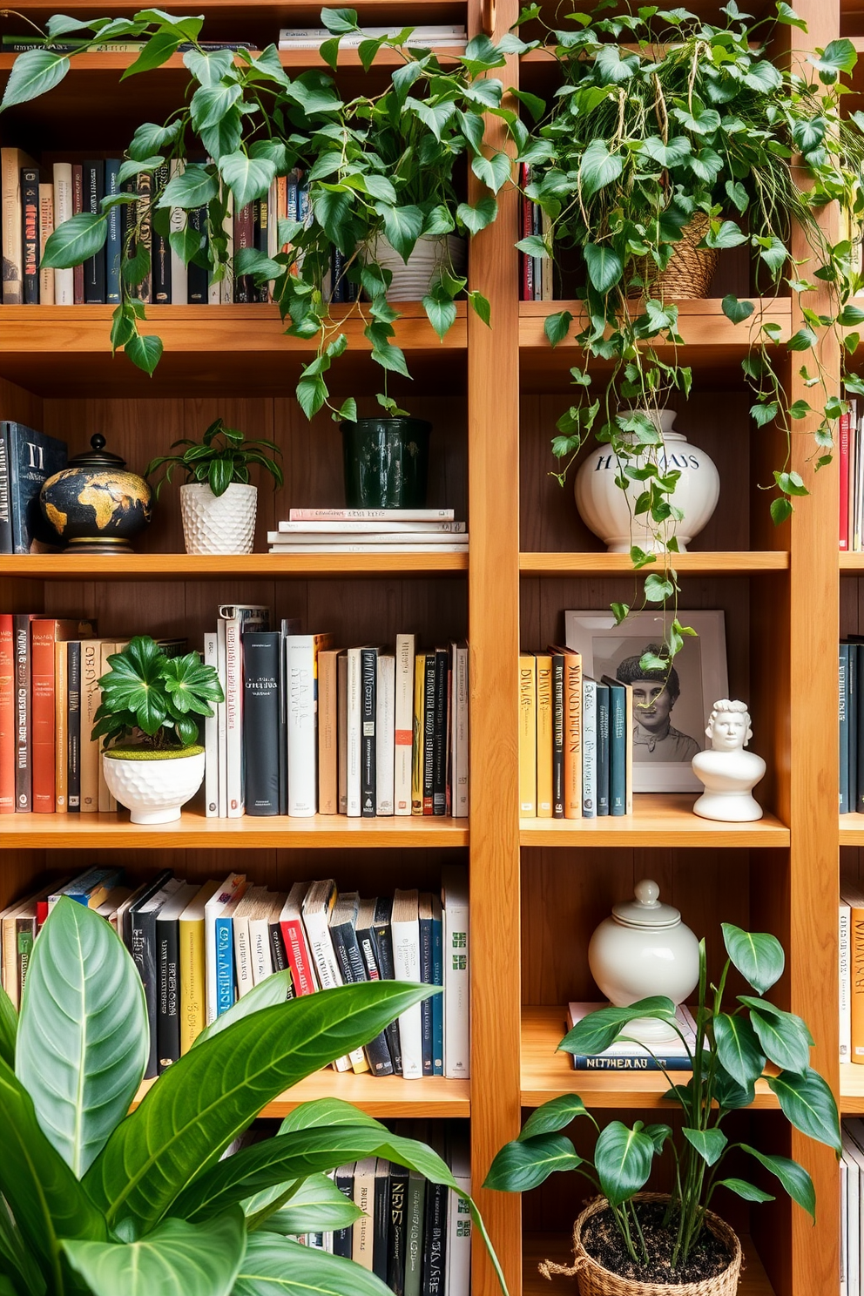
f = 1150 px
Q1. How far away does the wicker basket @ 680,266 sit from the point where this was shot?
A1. 1.42m

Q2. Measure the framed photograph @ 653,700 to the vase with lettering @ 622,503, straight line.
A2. 0.27m

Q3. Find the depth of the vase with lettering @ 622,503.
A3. 1.48m

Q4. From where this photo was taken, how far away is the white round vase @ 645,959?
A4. 1.49m

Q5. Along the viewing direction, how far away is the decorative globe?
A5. 1.49m

